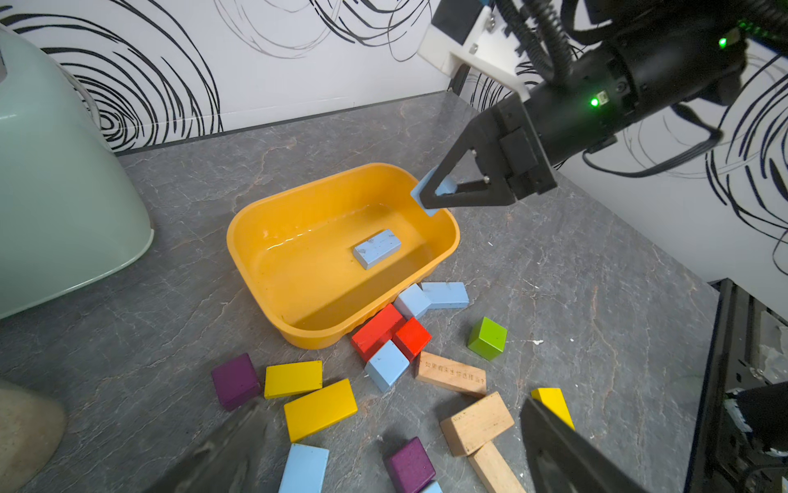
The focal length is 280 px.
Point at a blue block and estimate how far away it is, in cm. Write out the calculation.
Position in the image: (308, 459)
Edge pixels: (284, 467), (324, 475)
Size in pixels = √((324 - 284)² + (475 - 467)²) = 41 px
Physical size ≈ 3.0 cm
Distance = focal length · physical size / size in pixels = 280 · 3.0 / 41 = 20.5 cm
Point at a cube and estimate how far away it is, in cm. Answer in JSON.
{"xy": [236, 382], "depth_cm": 22.8}
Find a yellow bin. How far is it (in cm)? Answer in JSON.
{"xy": [294, 235], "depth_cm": 35.2}
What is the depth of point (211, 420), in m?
0.233
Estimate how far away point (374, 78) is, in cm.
61.4
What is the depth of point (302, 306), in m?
0.306
